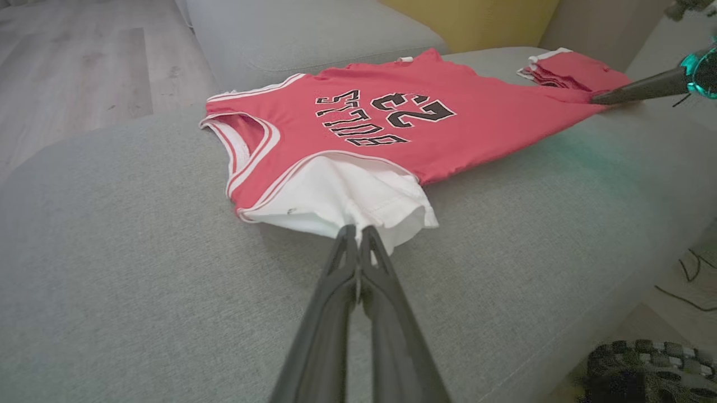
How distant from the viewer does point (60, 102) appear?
1054 millimetres

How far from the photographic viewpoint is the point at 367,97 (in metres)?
0.38

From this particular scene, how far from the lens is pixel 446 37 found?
0.78 meters

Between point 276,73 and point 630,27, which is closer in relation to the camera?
point 276,73

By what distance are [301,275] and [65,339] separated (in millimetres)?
171

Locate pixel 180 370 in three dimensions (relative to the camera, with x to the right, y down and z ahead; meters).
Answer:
(-0.116, 0.103, 0.175)

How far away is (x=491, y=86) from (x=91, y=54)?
6.584ft

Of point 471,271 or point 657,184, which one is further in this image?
point 657,184

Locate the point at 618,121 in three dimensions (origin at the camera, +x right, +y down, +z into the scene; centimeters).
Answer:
(40.5, -14.3, 40.6)

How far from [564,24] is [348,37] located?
0.66 meters

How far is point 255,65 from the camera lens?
0.57 m

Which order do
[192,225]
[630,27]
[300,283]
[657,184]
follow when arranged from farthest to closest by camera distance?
[630,27] > [657,184] > [192,225] > [300,283]

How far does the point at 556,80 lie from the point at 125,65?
1774mm

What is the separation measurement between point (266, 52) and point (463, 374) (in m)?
0.67

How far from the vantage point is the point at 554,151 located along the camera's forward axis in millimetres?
336

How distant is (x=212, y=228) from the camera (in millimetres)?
239

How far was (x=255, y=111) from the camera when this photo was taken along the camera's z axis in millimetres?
352

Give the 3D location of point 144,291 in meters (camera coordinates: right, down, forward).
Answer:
(-0.163, 0.060, 0.203)

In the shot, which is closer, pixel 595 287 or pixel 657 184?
pixel 595 287

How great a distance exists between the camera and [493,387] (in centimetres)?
18.9

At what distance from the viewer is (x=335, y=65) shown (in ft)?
1.98

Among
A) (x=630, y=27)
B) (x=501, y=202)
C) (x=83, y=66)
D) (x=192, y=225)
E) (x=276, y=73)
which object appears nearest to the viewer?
(x=192, y=225)

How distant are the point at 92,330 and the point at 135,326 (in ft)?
0.10
